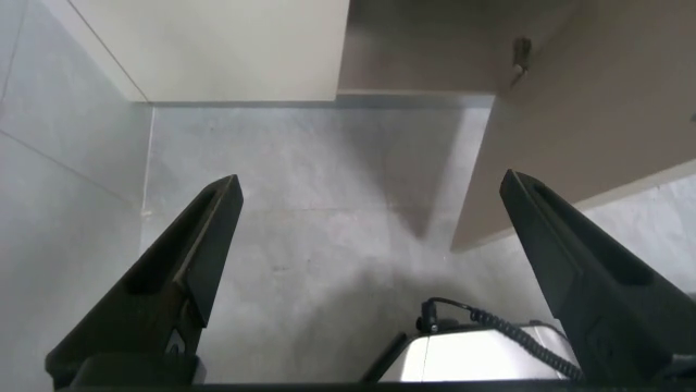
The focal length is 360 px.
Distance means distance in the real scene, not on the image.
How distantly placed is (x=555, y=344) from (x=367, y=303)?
36.0 cm

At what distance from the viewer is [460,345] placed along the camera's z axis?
531mm

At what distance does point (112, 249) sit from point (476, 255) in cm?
76.5

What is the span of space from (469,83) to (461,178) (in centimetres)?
22.4

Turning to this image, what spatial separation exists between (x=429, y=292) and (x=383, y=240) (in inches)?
6.05

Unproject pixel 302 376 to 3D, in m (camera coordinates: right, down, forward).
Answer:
(-0.087, 0.357, 0.711)

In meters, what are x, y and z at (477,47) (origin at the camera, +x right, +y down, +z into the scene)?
(0.314, -0.362, 0.832)

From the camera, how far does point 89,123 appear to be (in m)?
0.590

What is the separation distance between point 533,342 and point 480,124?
0.564 meters

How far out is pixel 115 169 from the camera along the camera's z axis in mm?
673

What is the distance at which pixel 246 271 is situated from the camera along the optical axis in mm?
762

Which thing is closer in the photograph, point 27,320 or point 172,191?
point 27,320

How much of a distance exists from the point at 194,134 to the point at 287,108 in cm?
23.1

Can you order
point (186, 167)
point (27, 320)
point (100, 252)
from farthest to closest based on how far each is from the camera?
point (186, 167) > point (100, 252) > point (27, 320)

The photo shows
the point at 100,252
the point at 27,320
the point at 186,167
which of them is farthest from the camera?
the point at 186,167

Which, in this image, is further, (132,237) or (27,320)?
(132,237)

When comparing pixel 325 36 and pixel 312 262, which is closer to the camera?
pixel 325 36

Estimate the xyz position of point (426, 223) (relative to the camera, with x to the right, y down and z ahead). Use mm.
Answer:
(191, 56, 834)

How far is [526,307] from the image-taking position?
2.633 feet

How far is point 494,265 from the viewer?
0.821 metres

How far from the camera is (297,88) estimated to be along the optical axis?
733mm

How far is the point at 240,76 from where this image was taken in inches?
26.65

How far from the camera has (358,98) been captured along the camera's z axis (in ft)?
2.727
